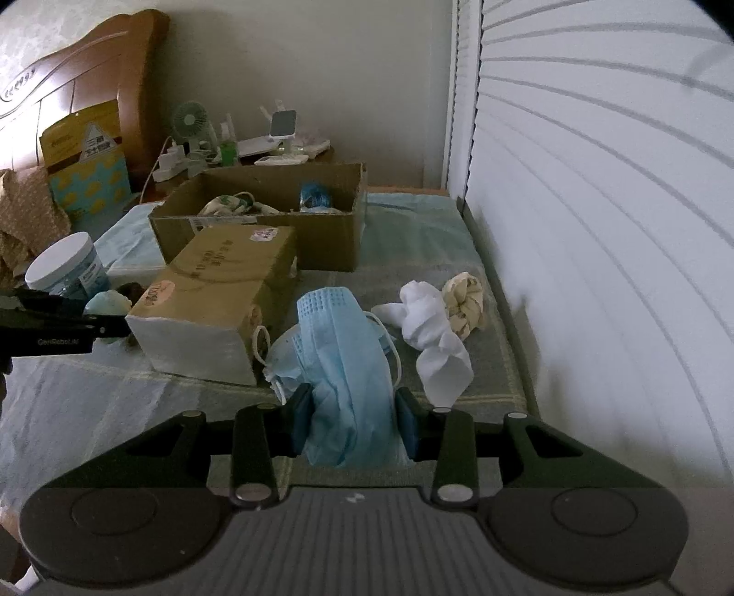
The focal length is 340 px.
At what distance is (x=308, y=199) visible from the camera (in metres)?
0.390

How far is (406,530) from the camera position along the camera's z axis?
1.76 inches

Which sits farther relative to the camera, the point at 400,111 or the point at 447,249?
the point at 400,111

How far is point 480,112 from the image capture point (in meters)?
0.382

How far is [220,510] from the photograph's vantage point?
47 millimetres

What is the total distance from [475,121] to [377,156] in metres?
0.579

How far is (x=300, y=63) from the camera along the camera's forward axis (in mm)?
773

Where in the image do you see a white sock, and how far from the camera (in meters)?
(434, 333), 0.213 meters

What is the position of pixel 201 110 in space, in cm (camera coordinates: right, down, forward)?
(-39.0, -51.7, 69.4)

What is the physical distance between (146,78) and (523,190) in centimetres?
101.8

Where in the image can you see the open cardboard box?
(327, 240)

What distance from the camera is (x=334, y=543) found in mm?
42

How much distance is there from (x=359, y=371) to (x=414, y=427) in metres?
0.040

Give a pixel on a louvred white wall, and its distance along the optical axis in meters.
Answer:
(597, 229), 0.152 meters

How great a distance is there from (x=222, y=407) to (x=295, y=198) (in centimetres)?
28.8

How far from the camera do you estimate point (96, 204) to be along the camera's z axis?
0.716m

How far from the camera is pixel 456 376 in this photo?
0.214 m

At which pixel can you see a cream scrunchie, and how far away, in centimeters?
(466, 298), 24.7 centimeters

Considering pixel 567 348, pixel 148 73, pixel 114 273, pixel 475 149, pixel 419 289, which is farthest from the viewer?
pixel 148 73

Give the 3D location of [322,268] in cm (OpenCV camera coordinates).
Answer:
(-3.2, -4.4, 33.0)

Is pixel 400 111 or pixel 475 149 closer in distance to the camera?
pixel 475 149
